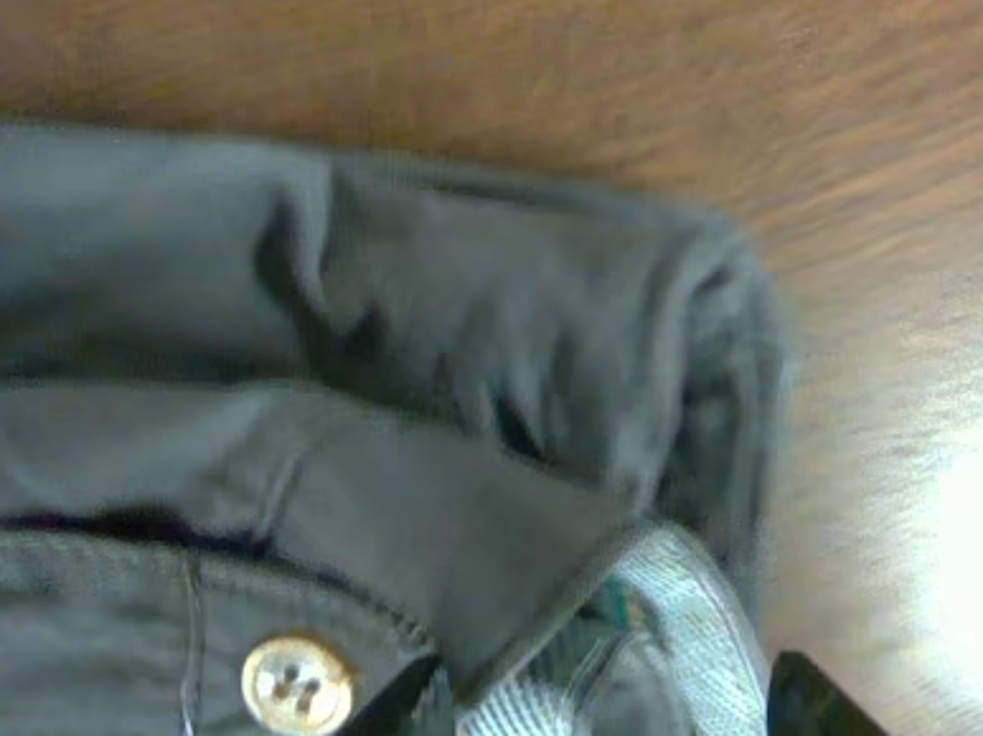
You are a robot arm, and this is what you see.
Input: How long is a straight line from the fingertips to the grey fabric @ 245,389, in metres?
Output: The Euclidean distance from the gripper fingertips to the grey fabric @ 245,389 is 0.095 metres.
